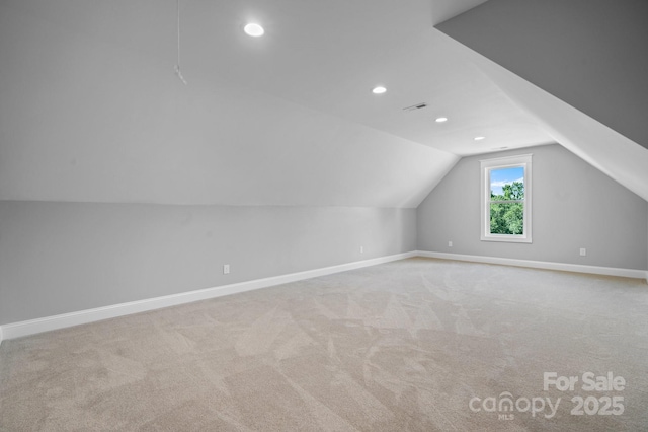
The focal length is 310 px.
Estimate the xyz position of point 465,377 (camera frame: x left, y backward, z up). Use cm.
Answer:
(-99, -218, -113)

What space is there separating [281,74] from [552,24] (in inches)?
81.9

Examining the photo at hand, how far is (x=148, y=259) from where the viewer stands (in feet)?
12.4

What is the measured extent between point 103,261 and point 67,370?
1.43 meters

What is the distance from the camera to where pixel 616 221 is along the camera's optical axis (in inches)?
216

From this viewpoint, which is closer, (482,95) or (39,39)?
(39,39)

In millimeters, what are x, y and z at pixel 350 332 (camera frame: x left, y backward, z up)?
(-262, -3023, -1130)

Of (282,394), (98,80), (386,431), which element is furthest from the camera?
(98,80)

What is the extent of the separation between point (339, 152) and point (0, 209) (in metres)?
3.91

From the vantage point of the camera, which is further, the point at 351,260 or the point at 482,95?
the point at 351,260

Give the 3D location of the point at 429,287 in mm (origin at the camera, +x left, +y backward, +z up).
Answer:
(-1652, -4844, -1115)

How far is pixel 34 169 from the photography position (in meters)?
2.88

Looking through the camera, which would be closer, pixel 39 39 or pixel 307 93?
pixel 39 39

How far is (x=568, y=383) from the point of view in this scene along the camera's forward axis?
2107 mm

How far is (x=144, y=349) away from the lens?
266cm

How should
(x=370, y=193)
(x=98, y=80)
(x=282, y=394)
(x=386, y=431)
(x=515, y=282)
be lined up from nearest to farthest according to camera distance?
(x=386, y=431) < (x=282, y=394) < (x=98, y=80) < (x=515, y=282) < (x=370, y=193)

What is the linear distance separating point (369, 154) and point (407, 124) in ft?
2.99

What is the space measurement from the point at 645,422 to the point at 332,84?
10.9 feet

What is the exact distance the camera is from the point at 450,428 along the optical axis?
65.2 inches

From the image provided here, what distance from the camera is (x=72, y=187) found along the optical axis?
10.4 feet

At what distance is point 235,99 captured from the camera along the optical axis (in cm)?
327

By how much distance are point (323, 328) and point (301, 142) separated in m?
2.43

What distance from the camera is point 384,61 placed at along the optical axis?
273 cm
